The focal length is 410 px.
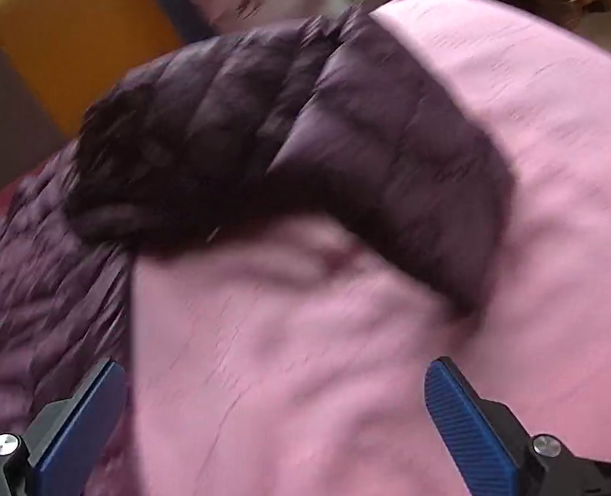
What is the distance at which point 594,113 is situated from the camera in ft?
0.76

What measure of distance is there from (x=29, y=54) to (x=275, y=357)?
0.99 metres

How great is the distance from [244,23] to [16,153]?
0.67 m

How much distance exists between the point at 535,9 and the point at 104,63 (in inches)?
58.19

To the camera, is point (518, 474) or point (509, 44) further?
point (509, 44)

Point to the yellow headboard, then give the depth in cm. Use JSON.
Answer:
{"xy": [75, 12], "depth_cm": 72.8}

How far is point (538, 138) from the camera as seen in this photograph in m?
0.24

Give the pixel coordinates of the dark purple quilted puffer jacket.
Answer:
(23, 313)

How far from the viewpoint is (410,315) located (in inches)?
8.01

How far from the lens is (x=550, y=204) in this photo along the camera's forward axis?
8.21 inches

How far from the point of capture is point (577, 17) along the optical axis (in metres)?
1.07

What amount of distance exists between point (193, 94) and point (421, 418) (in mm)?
242

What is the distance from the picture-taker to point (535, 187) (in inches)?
8.61

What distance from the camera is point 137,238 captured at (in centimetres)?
30.6

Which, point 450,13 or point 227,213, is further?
point 450,13

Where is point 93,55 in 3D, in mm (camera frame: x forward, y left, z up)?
(796, 501, 471)

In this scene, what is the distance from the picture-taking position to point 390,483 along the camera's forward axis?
0.16m

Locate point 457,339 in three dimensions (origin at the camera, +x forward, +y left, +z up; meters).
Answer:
(0.187, -0.076, -0.045)

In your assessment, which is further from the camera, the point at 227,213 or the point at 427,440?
the point at 227,213
